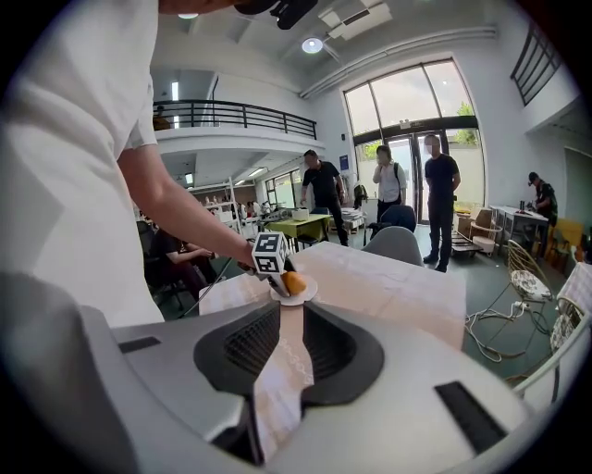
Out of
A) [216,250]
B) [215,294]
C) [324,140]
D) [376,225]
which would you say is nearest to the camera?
[216,250]

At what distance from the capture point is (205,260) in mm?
1712

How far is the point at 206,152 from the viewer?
2.693 meters

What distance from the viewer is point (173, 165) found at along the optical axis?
2.870m

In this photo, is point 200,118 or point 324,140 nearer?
point 200,118

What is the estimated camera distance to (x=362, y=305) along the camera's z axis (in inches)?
13.54

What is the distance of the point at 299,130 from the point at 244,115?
1840 mm

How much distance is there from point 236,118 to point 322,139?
9.451 ft

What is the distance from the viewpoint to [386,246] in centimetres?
84.6

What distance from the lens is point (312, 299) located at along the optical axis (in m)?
0.402

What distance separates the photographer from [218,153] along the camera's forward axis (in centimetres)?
314.6

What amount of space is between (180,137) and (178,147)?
8.72 inches

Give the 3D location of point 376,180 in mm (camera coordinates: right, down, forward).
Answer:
(1369, -920, 2109)

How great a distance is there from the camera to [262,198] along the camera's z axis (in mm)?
5623

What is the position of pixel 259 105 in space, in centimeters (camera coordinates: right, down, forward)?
(-98.8, -354.0, 297.2)

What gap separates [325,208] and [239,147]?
2553 mm

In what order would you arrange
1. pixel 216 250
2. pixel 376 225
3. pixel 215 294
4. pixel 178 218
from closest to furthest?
1. pixel 178 218
2. pixel 216 250
3. pixel 215 294
4. pixel 376 225

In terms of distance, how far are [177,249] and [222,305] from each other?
127.0 cm

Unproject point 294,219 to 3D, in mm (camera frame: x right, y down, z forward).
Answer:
(-12, -186, 1814)

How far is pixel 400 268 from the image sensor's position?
0.460 metres

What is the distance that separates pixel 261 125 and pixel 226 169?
2.297 m

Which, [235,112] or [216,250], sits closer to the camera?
[216,250]

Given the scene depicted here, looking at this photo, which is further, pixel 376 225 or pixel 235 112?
pixel 235 112
